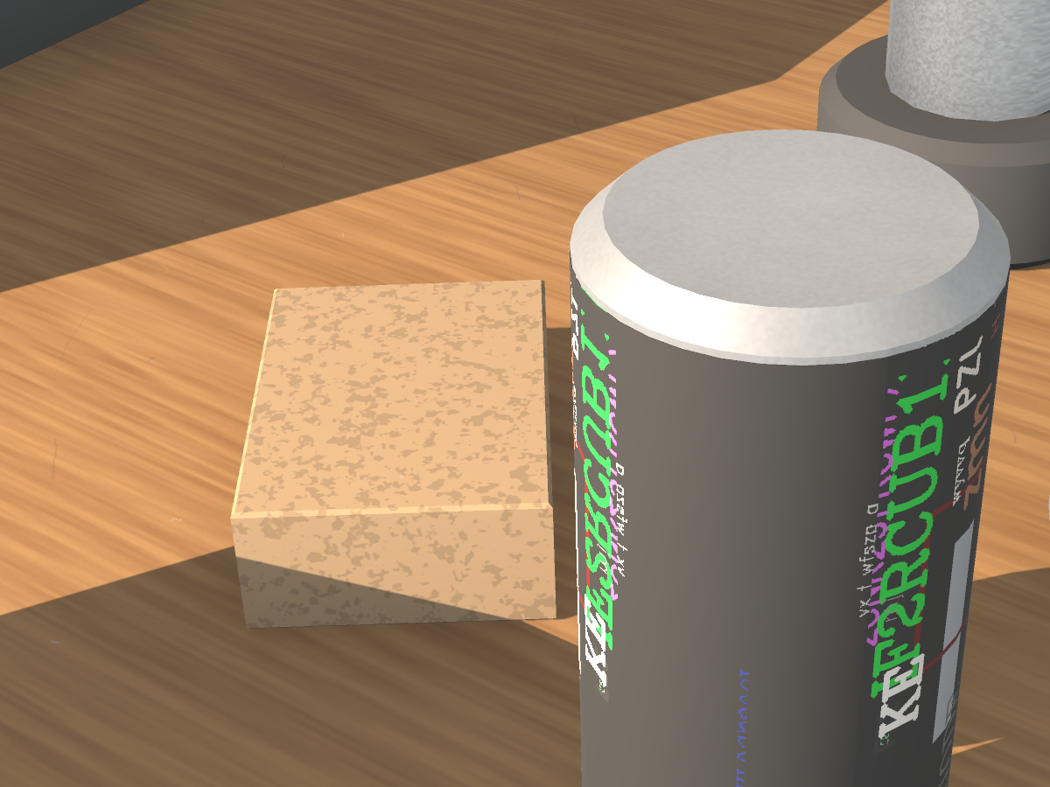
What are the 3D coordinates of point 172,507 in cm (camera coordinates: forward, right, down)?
(41.4, -7.5, 2.4)

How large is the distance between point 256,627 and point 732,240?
0.180 meters

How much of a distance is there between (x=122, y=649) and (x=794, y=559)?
0.185 meters

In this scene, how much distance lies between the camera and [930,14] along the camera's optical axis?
0.469 meters

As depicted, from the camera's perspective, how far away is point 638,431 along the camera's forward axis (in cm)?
23.1

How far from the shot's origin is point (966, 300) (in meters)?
0.222

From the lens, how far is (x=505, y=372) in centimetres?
40.2

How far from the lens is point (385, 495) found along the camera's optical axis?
0.368 m

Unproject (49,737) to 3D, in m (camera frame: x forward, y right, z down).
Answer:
(0.357, -0.087, 0.063)

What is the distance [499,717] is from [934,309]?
162mm

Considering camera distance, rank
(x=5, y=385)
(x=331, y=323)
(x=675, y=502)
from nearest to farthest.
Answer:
(x=675, y=502), (x=331, y=323), (x=5, y=385)

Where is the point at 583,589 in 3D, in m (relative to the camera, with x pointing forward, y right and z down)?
(0.260, 0.008, 0.026)

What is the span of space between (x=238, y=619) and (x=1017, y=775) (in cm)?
15.0

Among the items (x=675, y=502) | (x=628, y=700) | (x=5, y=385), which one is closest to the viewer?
(x=675, y=502)

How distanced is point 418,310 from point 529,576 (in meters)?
0.077

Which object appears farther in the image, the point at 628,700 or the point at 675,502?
the point at 628,700

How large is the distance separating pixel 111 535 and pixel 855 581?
214 mm

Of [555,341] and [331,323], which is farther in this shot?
[555,341]

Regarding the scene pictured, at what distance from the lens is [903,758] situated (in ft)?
0.839

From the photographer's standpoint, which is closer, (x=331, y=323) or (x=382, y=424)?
(x=382, y=424)

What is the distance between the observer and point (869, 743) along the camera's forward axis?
0.250m

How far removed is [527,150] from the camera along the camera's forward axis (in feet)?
1.802

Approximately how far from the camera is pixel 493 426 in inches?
15.18
